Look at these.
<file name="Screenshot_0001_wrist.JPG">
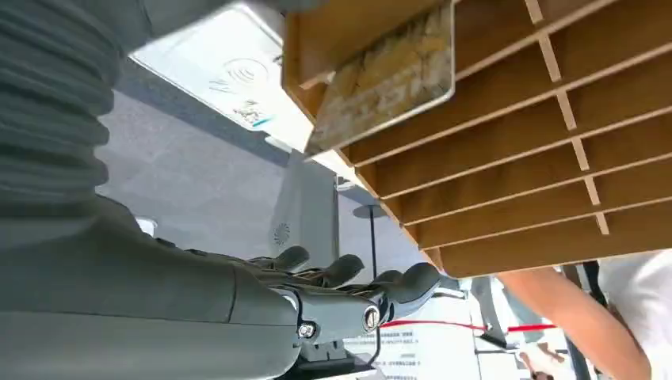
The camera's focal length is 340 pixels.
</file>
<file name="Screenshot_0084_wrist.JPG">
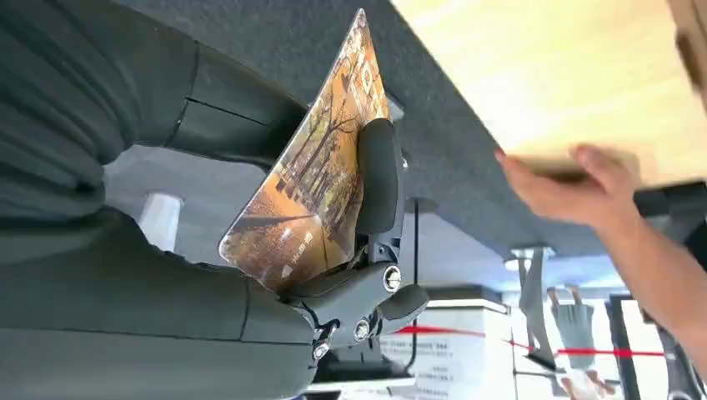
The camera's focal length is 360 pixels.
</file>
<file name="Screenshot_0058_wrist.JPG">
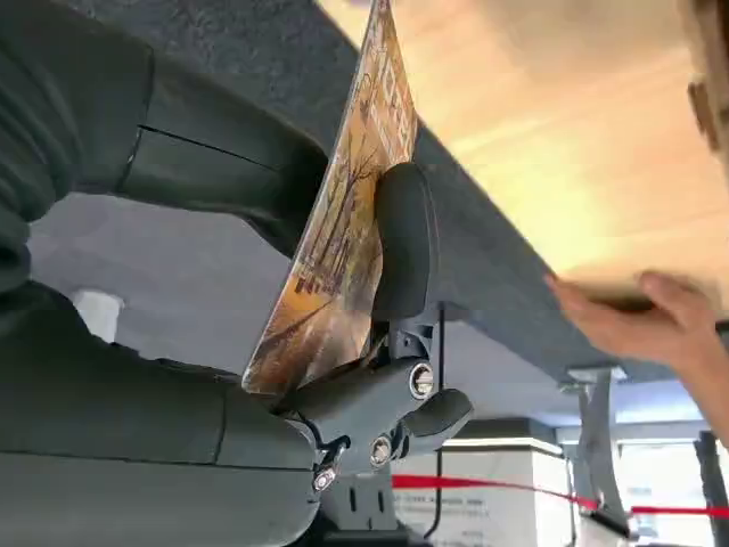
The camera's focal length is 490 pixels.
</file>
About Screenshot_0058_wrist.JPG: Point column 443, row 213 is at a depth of 1.73 m.
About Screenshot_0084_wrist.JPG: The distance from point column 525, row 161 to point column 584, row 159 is 0.06 m.
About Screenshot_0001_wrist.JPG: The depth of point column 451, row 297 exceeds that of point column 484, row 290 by 2.22 m.
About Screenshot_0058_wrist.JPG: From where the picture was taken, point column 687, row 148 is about 0.27 m away.
